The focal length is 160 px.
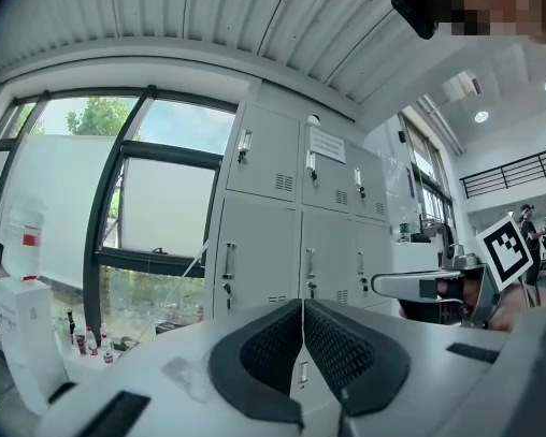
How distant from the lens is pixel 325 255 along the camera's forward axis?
0.614m

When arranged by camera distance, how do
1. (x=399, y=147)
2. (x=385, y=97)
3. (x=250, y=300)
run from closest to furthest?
1. (x=250, y=300)
2. (x=385, y=97)
3. (x=399, y=147)

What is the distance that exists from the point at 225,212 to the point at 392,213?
0.945 meters

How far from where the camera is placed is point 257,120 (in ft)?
2.078

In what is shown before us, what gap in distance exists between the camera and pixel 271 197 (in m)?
0.592

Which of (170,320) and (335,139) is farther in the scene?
(170,320)

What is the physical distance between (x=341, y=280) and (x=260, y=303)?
1.142 feet

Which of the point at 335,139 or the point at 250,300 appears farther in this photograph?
the point at 335,139

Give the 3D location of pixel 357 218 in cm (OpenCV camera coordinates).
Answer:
(40.3, -0.1, 71.1)

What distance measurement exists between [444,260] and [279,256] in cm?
239.5

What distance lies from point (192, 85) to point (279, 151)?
1381 mm

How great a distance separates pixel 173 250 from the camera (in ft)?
3.966

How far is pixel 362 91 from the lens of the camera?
4.467 feet

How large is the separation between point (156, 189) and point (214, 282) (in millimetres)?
1130

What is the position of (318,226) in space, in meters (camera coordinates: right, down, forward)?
(0.182, 0.030, 0.631)

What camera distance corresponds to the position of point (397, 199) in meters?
0.892

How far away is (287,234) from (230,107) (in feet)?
5.039

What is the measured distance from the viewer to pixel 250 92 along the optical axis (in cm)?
118.3

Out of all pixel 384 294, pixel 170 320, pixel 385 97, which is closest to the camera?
pixel 384 294

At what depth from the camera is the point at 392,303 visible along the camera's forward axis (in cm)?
68.9

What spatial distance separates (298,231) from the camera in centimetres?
59.7

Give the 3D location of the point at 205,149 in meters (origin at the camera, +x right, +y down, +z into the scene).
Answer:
(-0.590, -0.589, 1.323)

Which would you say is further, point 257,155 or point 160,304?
point 160,304
